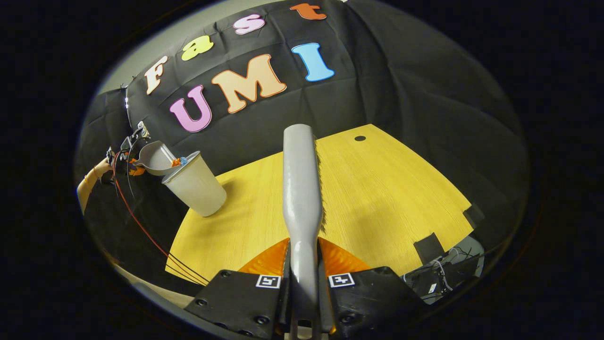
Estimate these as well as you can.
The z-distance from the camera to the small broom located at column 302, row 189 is 4.9 inches.
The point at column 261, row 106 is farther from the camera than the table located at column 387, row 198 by 14.5 inches.
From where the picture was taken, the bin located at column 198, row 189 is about 16.8 inches away.
